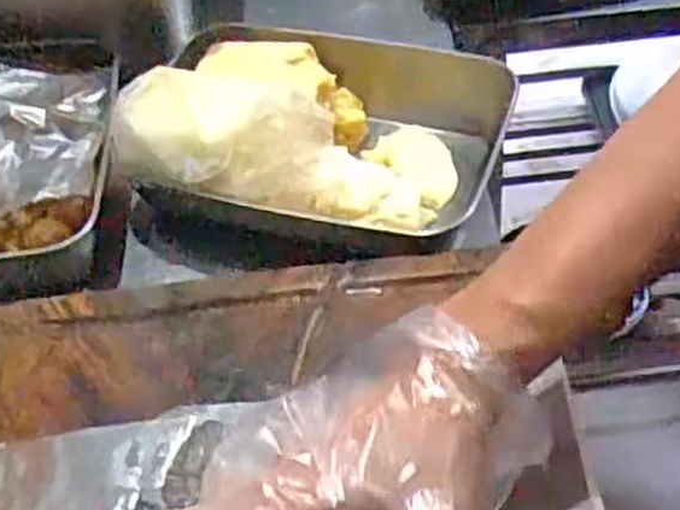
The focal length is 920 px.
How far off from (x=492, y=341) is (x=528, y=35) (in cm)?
41.5

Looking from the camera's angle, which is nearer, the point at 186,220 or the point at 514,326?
the point at 514,326

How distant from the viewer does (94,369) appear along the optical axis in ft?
1.521

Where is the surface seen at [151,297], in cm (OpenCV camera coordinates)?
(-10.1, 2.2, 49.2)

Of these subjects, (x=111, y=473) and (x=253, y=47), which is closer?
(x=111, y=473)

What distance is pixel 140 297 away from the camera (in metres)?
0.493

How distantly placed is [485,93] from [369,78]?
84 millimetres

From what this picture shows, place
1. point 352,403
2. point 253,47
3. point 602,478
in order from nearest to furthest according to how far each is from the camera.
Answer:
point 352,403 < point 253,47 < point 602,478

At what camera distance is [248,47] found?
0.596 m

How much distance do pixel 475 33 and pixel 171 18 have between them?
22.6 centimetres

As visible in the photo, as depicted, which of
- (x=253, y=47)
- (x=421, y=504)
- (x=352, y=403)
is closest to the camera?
(x=421, y=504)

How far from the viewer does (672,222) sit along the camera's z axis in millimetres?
342

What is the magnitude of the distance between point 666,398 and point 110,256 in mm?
1018

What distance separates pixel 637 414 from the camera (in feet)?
4.388

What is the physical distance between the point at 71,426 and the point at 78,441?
1.1cm

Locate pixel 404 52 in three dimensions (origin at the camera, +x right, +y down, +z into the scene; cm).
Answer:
(4.1, -13.0, 58.4)

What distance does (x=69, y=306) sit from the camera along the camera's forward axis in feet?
1.631

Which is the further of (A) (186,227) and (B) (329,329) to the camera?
(A) (186,227)

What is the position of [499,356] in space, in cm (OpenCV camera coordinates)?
(5.8, 3.7, 33.3)

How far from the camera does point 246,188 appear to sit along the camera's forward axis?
20.28 inches

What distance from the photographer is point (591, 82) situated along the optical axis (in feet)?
4.539

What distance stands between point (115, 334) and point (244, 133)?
13.0 centimetres

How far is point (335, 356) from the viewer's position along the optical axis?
0.445 meters
